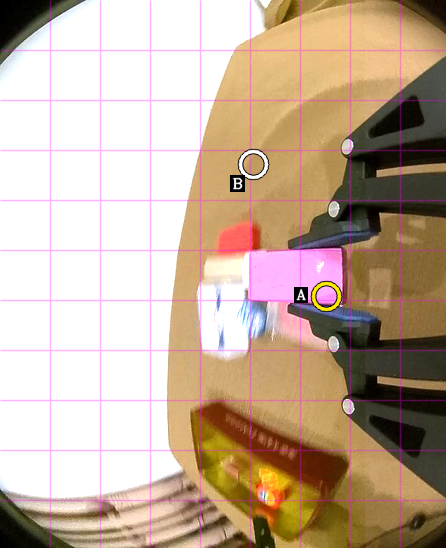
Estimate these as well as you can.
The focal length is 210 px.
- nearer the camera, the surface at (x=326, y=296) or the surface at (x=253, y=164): The surface at (x=326, y=296)
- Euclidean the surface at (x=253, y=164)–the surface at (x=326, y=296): 9 inches
